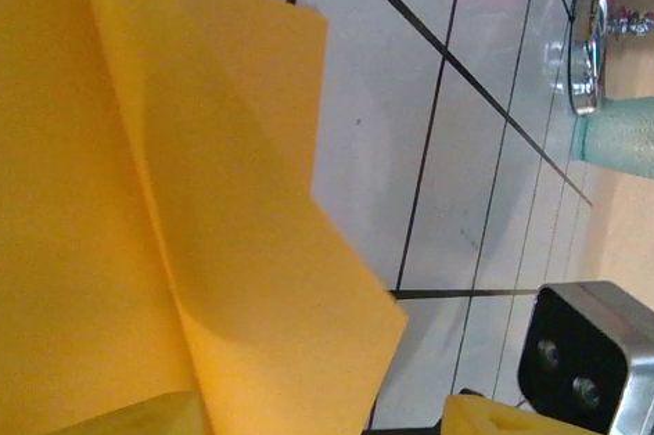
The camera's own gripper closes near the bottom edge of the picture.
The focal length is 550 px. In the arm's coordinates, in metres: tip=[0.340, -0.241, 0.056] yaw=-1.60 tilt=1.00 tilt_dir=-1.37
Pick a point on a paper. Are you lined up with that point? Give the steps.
Paper: at (140, 248)
Where the gripper would land if lowered straight down: (143, 348)
Error right in the picture ≈ 0.001 m
Error up in the picture ≈ 0.022 m
Picture right, in the arm's axes = (cos(yaw), sin(yaw)) = (cos(-1.60), sin(-1.60)) = (-0.029, -1.000)
Picture up, in the arm's axes = (-sin(yaw), cos(yaw)) = (1.000, -0.029)
Move = error right * picture right + error up * picture up = 0.001 * (-0.029, -1.000) + 0.022 * (1.000, -0.029) = (0.022, -0.002) m
Target = tip + move = (0.340, -0.241) + (0.022, -0.002) = (0.362, -0.243) m
Distance to move = sqrt(0.022^2 + (-0.002)^2) = 0.022 m
Lined up (within 0.02 m)? 0.022 >= 0.02, so no
